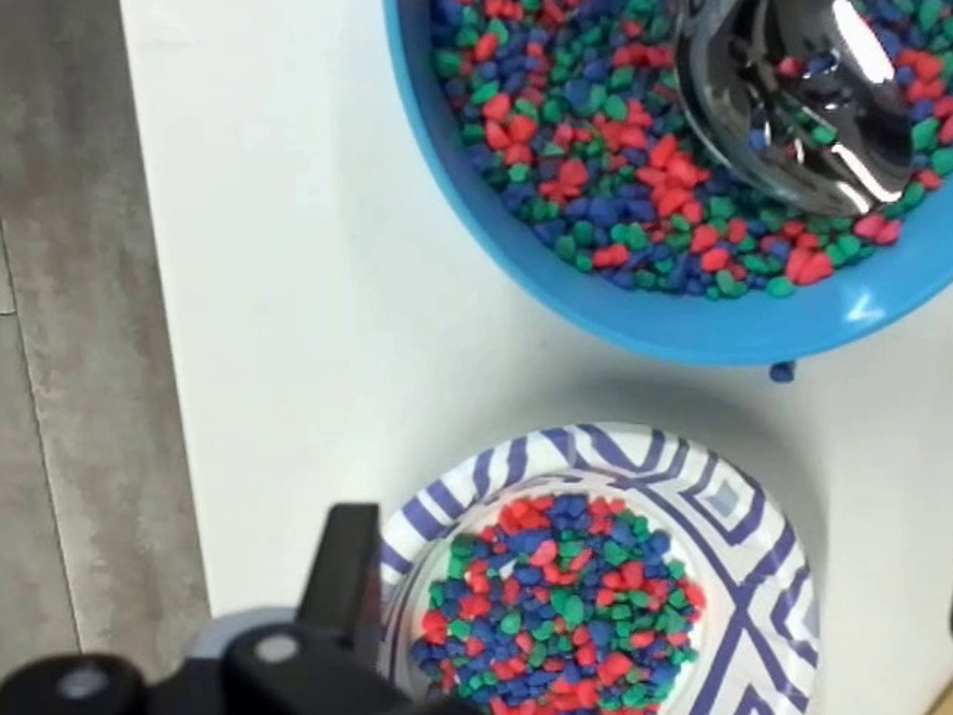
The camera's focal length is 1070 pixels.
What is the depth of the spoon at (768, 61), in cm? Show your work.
Real size ≈ 5.0 cm
Edge pixels: (678, 85), (875, 34)
Size in pixels = √((875 − 678)² + (85 − 34)²) = 203 px
Depth = focal length × real size ÷ size in pixels = 1070 × 5.0 ÷ 203 = 26.4 cm
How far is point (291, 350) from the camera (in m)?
0.31
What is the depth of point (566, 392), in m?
0.33
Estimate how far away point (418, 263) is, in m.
0.31
